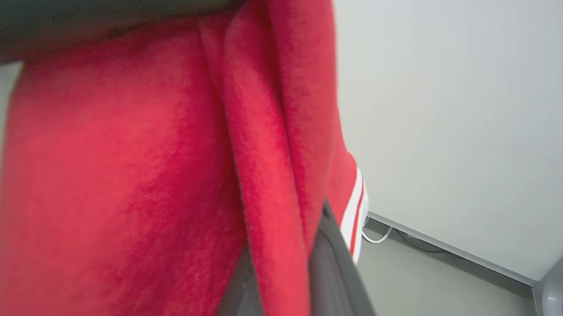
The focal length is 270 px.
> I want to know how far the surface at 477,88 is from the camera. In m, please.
0.448 m
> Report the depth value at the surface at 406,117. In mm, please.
537 mm
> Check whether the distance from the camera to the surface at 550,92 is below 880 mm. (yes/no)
yes
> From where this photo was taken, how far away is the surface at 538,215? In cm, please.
47.4 cm
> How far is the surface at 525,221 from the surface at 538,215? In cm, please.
2.6 cm
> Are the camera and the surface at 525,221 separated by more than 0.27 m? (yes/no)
yes
